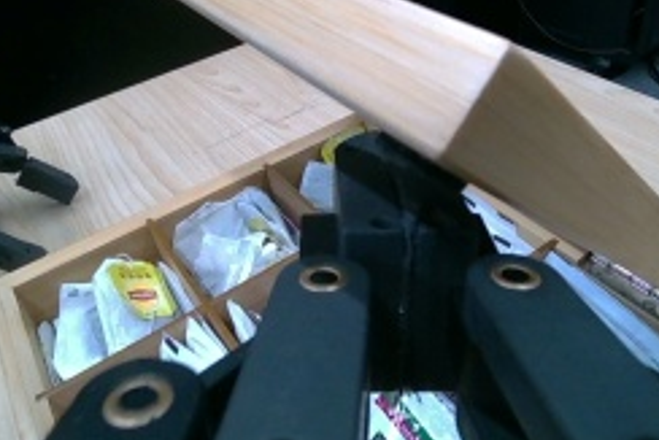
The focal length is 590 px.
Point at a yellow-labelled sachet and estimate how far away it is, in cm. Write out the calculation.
Pixel: (139, 279)
Edges: (123, 298), (163, 280)
Apparent span = √((163 - 123)² + (298 - 280)²) = 44 px
True span ≈ 2.1 cm
Distance = focal length × true span / apparent span = 590 × 2.1 / 44 = 28.2 cm
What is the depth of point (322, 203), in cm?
31.4
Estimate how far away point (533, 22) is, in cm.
176.1
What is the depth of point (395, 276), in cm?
7.7
